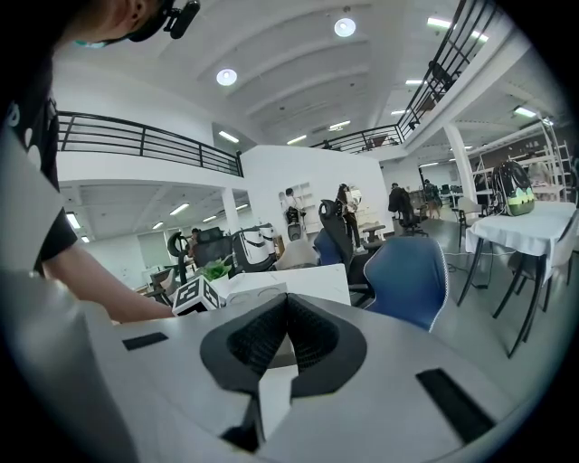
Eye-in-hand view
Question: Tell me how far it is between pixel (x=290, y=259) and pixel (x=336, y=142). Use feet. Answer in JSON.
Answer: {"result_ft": 24.4}

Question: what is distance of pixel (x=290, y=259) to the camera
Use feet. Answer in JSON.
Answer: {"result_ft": 4.6}

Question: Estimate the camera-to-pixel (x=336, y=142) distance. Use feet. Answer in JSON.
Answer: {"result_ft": 20.9}

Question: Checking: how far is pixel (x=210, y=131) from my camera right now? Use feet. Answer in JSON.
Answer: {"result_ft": 11.0}

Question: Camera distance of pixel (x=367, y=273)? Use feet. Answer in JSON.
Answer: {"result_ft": 2.3}

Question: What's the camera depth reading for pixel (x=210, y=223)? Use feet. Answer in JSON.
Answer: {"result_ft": 22.0}

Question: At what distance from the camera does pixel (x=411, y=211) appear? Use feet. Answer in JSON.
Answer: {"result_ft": 7.2}

